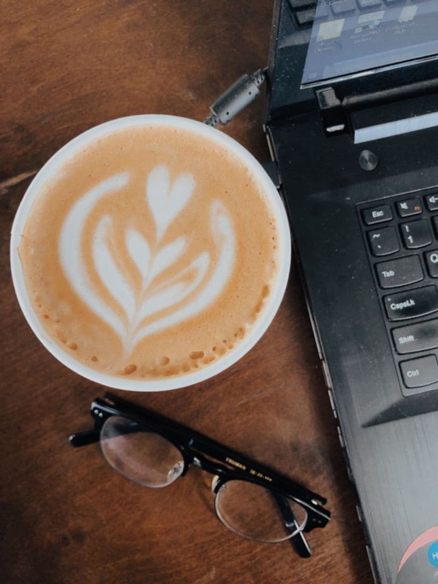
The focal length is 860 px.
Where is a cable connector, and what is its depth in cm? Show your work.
Position in the image: (235, 98)
Edges: (208, 124), (265, 70)
Size in the image = sqrt((265 - 208)^2 + (124 - 70)^2) = 79 px
Real size: about 3.7 cm
Depth = focal length * real size / size in the image = 860 * 3.7 / 79 = 40.3 cm
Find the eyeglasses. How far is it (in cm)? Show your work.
Position in the image: (231, 471)
Edges: (91, 413), (322, 526)
Size in the image = sqrt((322 - 91)^2 + (526 - 413)^2) = 257 px
Real size: about 12.8 cm
Depth = focal length * real size / size in the image = 860 * 12.8 / 257 = 42.8 cm
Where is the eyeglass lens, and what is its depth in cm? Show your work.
Position in the image: (257, 512)
Edges: (215, 496), (302, 528)
Size in the image = sqrt((302 - 215)^2 + (528 - 496)^2) = 93 px
Real size: about 4.6 cm
Depth = focal length * real size / size in the image = 860 * 4.6 / 93 = 42.5 cm
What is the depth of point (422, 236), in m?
0.384
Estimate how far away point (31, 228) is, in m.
0.370
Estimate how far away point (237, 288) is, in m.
0.376
